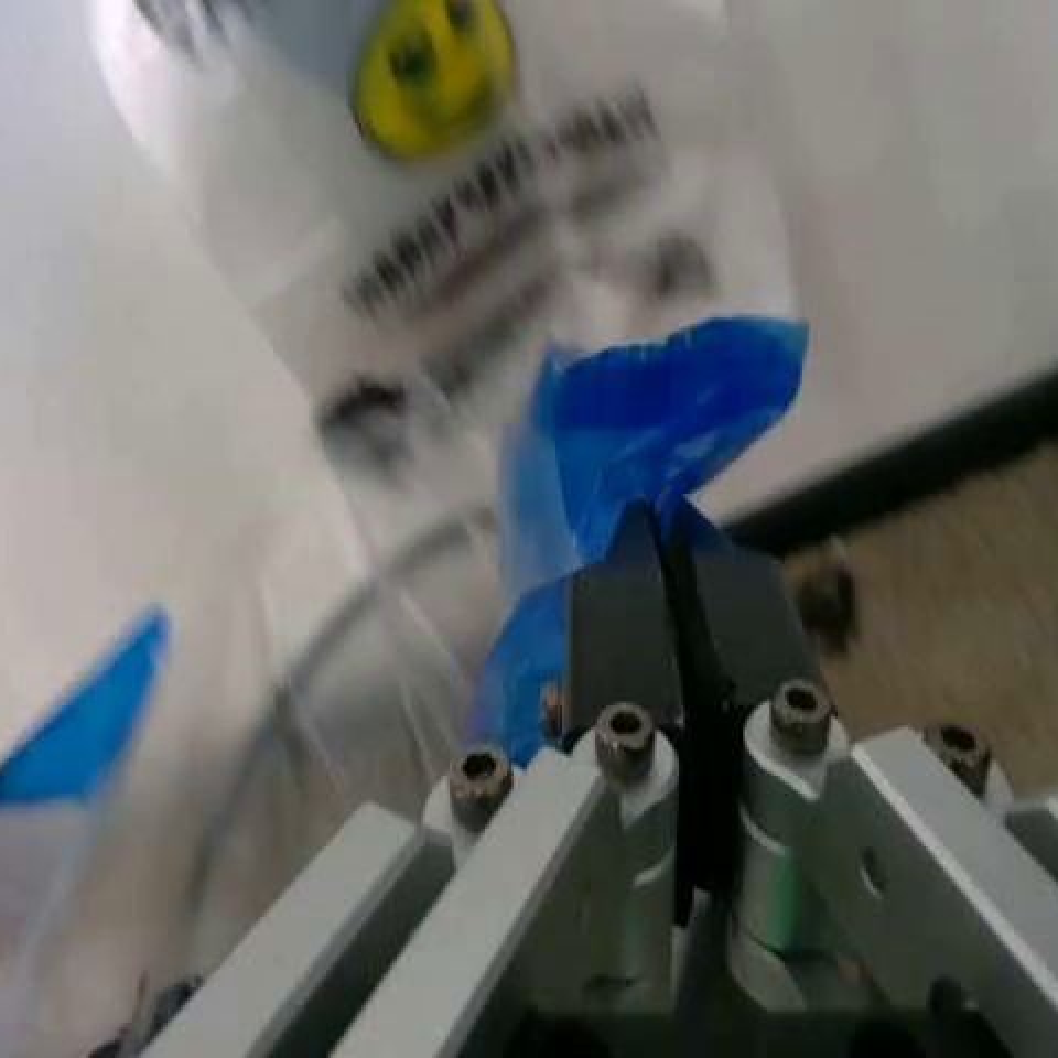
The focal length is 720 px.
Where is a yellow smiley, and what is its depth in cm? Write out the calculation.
Location: (437, 71)
Edges: (353, 79), (512, 79)
Size in pixels = 512 - 353 = 159 px
True size ≈ 8.2 cm
Distance from the camera = focal length * true size / size in pixels = 720 * 8.2 / 159 = 37.1 cm
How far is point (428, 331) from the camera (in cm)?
44.4
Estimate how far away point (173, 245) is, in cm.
43.9
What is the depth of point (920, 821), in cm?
7.0
